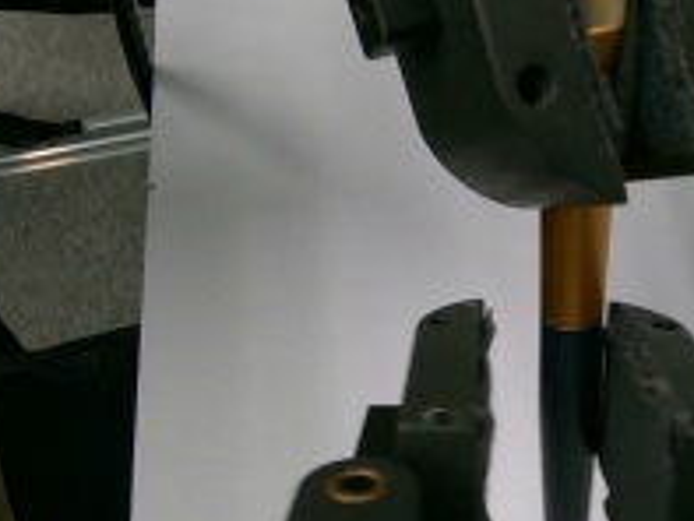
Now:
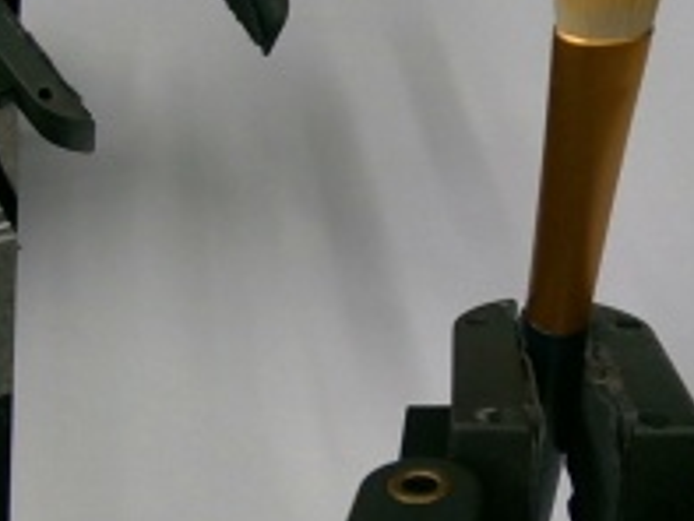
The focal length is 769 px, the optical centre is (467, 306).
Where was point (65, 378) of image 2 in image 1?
[198, 346]
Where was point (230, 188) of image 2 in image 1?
[395, 140]
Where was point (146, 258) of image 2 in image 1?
[295, 214]
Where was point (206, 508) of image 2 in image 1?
out of view
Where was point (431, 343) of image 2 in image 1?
hidden
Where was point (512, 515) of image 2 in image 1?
on the gripper
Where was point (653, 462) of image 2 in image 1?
on the gripper
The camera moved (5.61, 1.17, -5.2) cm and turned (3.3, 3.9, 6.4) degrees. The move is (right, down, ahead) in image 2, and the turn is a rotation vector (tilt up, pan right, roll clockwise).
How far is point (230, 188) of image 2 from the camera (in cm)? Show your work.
Match in image 1: (395, 140)
Lens distortion: small
With the camera's turn undone = (395, 140) rotated by (-3.3, -3.9, -6.4) degrees = (327, 196)
Parallax in x = 327 - 230 = 97 px
Pixels from centre = 327 - 467 = -140 px
Depth = (focal length * move right - pixels from centre * move ahead) / parallax = (769 * 5.61 - (-140) * (-5.2)) / 97 = (4314.09 - 728) / 97 = 3586.09 / 97 = 37.0 cm
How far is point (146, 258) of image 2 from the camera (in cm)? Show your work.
Match in image 1: (295, 214)
Lens distortion: small
With the camera's turn undone = (295, 214) rotated by (-3.3, -3.9, -6.4) degrees = (233, 280)
Parallax in x = 233 - 146 = 87 px
Pixels from centre = 233 - 467 = -234 px
Depth = (focal length * move right - pixels from centre * move ahead) / parallax = (769 * 5.61 - (-234) * (-5.2)) / 87 = (4314.09 - 1216.8) / 87 = 3097.29 / 87 = 35.6 cm
